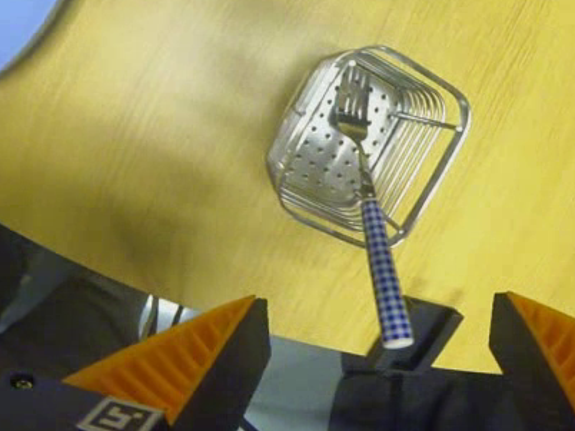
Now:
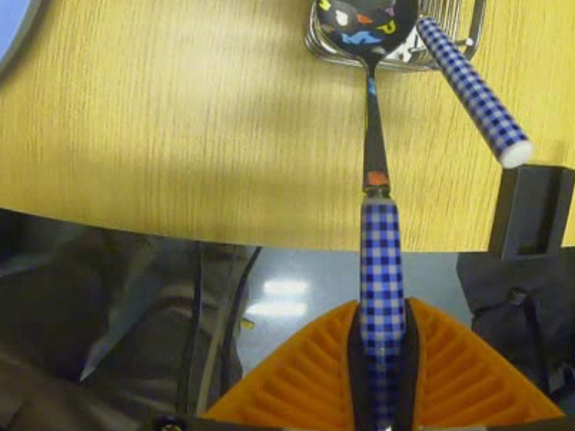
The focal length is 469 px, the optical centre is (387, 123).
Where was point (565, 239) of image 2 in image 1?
[436, 362]
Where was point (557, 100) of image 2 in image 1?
[468, 257]
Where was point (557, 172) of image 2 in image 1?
[447, 313]
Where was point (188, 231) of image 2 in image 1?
[113, 271]
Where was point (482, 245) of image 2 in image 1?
[363, 350]
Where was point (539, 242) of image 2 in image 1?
[412, 361]
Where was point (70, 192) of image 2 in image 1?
[16, 204]
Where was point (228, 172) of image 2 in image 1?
[157, 236]
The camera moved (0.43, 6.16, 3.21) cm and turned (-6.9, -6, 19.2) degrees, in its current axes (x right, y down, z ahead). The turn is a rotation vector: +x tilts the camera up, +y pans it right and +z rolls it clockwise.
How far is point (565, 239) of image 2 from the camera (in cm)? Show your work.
In image 1: (436, 362)
Lens distortion: too large to triangulate
Estimated depth ≈ 35.9 cm
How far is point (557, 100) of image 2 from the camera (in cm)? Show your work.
In image 1: (468, 257)
Lens distortion: too large to triangulate
Estimated depth ≈ 33.8 cm
